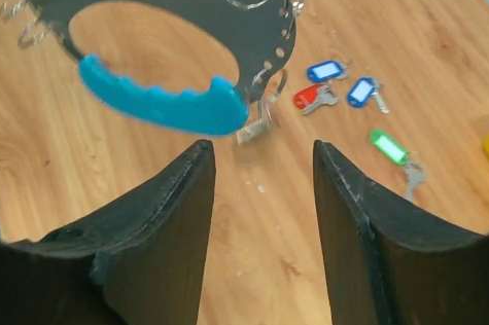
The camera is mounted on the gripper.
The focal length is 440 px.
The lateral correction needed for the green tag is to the right.
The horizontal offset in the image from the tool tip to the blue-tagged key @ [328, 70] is 7.5 centimetres to the right.
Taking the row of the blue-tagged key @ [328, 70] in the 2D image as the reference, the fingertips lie below it.
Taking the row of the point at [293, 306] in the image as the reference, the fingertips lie above it.
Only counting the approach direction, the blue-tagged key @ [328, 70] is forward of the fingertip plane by 27.4 centimetres.
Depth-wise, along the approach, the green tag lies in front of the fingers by 18.8 centimetres.
